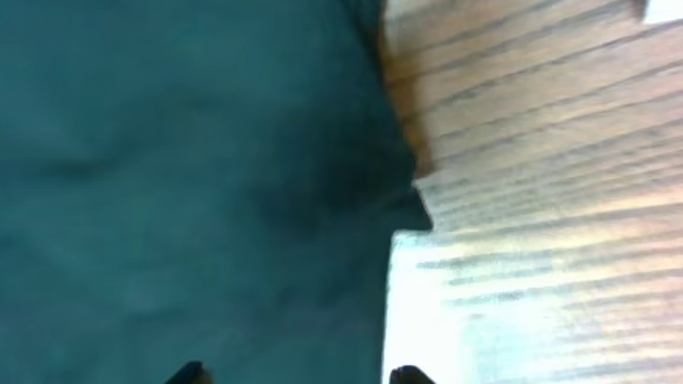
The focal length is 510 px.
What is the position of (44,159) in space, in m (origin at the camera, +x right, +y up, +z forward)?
(-0.117, 0.013, 0.190)

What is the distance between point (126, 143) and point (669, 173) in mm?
186

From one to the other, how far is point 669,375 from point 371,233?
0.424 feet

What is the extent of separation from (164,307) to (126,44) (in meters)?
0.111

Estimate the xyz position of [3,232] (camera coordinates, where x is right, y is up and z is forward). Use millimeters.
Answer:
(-148, -18, 208)

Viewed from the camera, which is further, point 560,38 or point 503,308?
point 503,308

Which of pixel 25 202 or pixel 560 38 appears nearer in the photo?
pixel 560 38

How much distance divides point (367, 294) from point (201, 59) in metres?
0.108

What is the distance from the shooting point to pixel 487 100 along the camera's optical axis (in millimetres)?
166

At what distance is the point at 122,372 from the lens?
0.769 feet

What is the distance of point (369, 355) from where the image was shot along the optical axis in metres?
0.214

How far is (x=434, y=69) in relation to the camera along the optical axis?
0.163m

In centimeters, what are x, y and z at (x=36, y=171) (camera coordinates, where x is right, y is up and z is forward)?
(-12.2, 0.8, 19.2)

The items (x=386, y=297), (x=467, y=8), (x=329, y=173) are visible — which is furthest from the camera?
(x=386, y=297)

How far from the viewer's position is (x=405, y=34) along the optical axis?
0.524 ft

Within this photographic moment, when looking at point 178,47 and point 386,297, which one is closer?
point 178,47

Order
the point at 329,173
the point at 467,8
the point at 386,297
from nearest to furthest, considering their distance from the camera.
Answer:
the point at 467,8 → the point at 329,173 → the point at 386,297

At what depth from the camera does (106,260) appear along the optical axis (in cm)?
20.7

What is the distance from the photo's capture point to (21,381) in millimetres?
248

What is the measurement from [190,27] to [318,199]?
74 millimetres

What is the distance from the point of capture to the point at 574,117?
0.165 meters

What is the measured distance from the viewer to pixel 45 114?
0.597 feet
